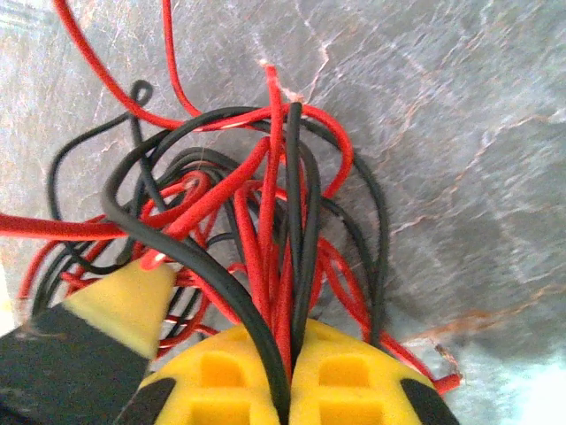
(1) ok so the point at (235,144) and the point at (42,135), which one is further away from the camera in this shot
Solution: The point at (42,135).
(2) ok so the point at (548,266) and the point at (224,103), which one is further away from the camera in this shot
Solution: The point at (224,103).
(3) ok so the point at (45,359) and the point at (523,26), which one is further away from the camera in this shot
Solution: The point at (45,359).
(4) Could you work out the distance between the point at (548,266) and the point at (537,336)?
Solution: 1.9cm.
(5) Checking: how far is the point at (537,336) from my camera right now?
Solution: 8.8cm.
